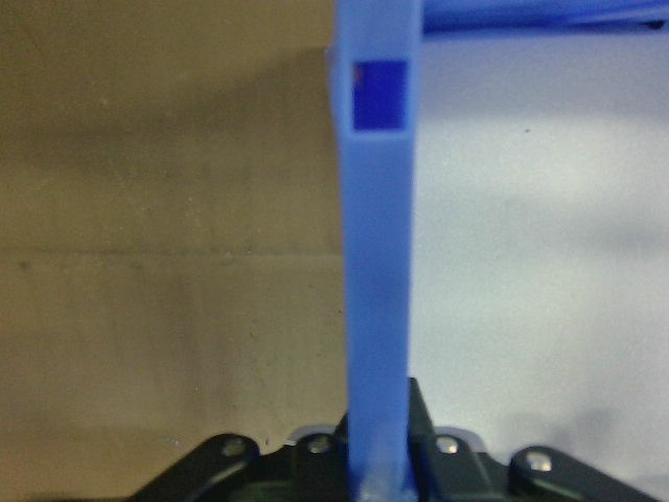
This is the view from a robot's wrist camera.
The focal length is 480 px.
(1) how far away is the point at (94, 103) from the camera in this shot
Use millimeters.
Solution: ~222 millimeters
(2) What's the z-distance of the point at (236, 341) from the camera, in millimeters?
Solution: ~274 millimeters
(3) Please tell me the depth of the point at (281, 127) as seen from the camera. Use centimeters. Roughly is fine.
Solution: ~23 centimeters
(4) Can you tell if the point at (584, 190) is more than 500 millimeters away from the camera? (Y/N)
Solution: N
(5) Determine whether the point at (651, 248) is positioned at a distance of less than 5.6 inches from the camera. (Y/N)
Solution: N
